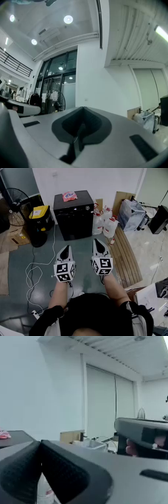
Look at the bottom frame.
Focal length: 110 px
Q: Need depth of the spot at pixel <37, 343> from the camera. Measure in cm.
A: Approximately 148 centimeters
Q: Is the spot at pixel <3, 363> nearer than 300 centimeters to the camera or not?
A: Yes
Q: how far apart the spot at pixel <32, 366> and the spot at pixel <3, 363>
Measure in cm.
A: Approximately 48 centimeters
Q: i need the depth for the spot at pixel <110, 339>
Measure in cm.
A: Approximately 206 centimeters
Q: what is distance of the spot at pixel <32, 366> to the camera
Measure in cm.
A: Approximately 148 centimeters
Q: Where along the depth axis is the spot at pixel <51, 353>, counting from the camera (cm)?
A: Approximately 171 centimeters
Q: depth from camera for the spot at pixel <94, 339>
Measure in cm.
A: Approximately 206 centimeters
